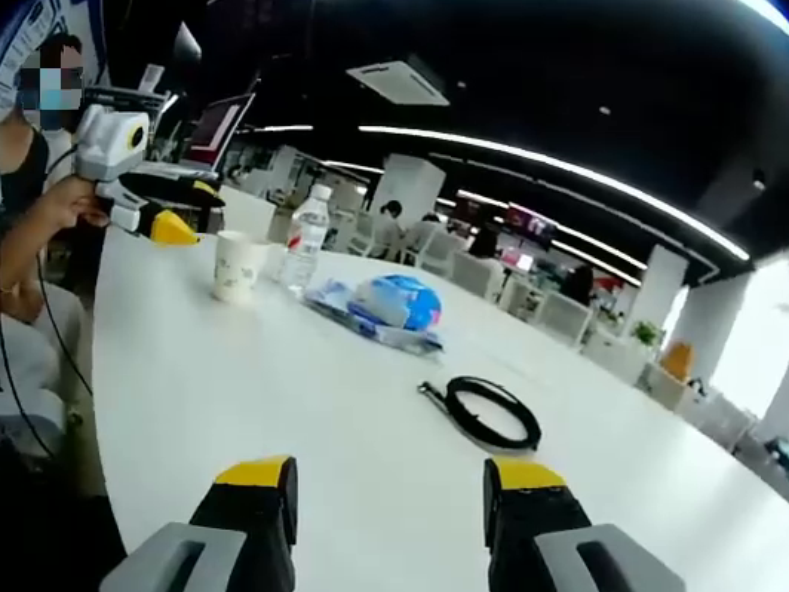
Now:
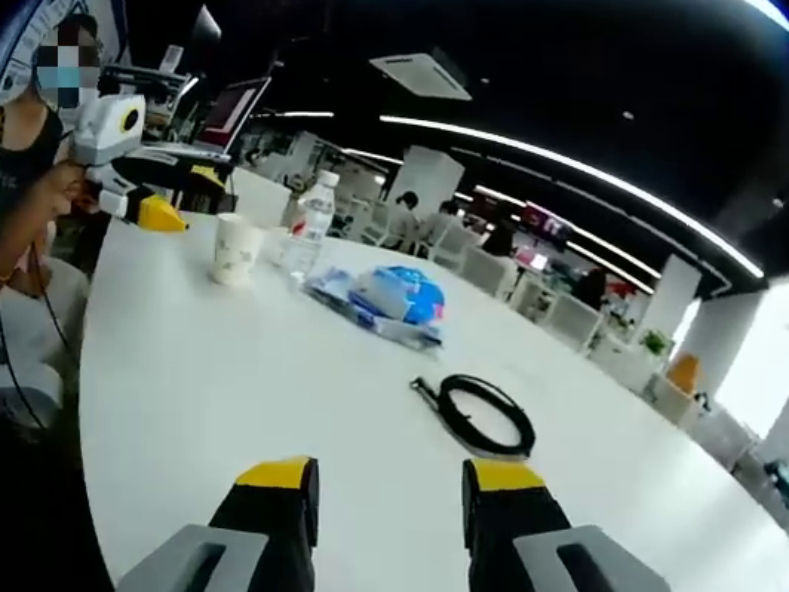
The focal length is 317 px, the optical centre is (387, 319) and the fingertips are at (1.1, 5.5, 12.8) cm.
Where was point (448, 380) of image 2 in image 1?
[453, 382]
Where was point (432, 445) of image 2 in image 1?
[443, 446]
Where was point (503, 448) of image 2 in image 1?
[512, 443]
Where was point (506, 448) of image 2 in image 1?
[514, 443]
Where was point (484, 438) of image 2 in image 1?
[494, 434]
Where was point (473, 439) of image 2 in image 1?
[484, 436]
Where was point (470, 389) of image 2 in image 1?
[475, 389]
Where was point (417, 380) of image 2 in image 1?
[424, 384]
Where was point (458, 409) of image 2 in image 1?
[466, 409]
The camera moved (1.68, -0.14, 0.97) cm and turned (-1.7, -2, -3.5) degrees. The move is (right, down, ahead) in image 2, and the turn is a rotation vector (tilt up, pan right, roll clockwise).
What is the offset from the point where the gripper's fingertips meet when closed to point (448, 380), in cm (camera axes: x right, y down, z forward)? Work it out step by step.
In image 1: (453, 382)
Lens distortion: small
With the camera's turn undone = (453, 382) rotated by (1.7, 2, 3.5) degrees = (461, 377)
Parallax in x = 461 - 448 = 13 px
Pixels from centre = 461 - 387 = 74 px
Depth = (focal length × move right - pixels from centre × move ahead) / parallax = (317 × 1.68 - 74 × 0.97) / 13 = (532.56 - 71.78) / 13 = 460.78 / 13 = 35.4 cm
Right of the camera ≈ 7.1 cm
Down from the camera ≈ 7.1 cm
From the fingertips = (right, down, depth) - fingertips = (7.1, 7.1, 35.4) - (1.1, 5.5, 12.8) = (6.0, 1.6, 22.6) cm
Would the fingertips close on that exact spot? no
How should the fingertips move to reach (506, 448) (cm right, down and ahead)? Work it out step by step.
In image 1: (514, 443)
Lens distortion: too large to triangulate
Depth ≈ 27.2 cm
Right of the camera ≈ 11.5 cm
Down from the camera ≈ 12.5 cm
From the fingertips = (right, down, depth) - fingertips = (11.5, 12.5, 27.2) - (1.1, 5.5, 12.8) = (10.4, 7.0, 14.4) cm
Would the fingertips close on that exact spot? no
